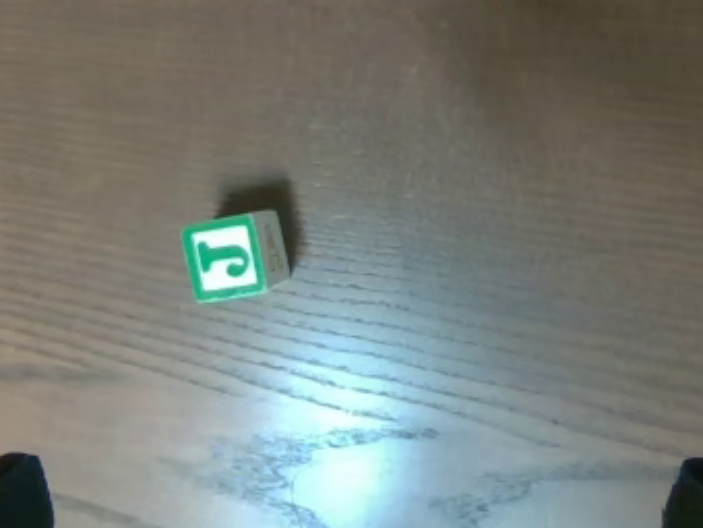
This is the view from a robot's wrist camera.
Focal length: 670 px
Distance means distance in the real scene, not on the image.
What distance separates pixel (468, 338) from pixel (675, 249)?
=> Approximately 3.3 inches.
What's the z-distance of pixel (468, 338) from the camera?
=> Depth: 10.5 inches.
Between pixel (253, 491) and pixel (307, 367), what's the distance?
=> It comes to 2.5 inches.
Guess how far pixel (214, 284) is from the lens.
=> Close to 9.9 inches.
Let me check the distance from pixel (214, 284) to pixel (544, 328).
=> Best guess: 5.0 inches.
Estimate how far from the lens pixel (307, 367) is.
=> Pixel (307, 367) sits about 11.1 inches away.
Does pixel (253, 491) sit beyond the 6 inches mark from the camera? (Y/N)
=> Y
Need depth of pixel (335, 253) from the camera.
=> The camera is 10.8 inches from pixel (335, 253).
